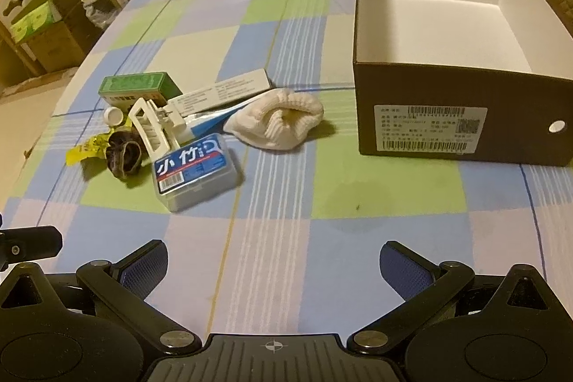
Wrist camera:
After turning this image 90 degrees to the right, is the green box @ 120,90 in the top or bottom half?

Top

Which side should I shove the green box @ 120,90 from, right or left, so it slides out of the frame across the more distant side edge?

Left

